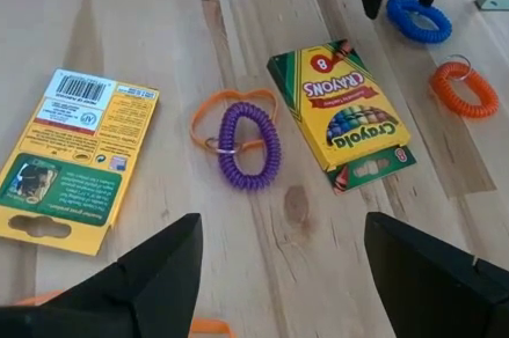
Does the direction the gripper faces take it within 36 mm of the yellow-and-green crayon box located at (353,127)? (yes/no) no
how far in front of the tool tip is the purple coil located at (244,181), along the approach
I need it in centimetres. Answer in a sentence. The forward distance from the fingertips along the approach axis to the purple coil located at (244,181) is 12.2 cm.
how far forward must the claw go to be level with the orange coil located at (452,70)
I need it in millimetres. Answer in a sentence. The approach depth from the fingertips to the orange coil located at (452,70) is about 222 mm.
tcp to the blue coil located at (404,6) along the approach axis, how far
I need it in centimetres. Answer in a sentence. Only counting the approach direction, the blue coil located at (404,6) is forward of the fingertip plane by 26.8 cm.
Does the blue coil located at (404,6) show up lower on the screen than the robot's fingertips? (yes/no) No.
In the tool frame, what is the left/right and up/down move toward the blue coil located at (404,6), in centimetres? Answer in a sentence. The alignment correction needed for the blue coil located at (404,6) in the gripper's own frame is 12.2 cm right and 6.7 cm up.
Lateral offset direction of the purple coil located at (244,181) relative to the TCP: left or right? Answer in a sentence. To bring the tool in line with the purple coil located at (244,181), nudge it left.
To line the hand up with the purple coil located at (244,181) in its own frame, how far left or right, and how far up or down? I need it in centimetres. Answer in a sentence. The sideways and vertical offset from the gripper's axis to the purple coil located at (244,181) is 1.9 cm left and 4.1 cm down.
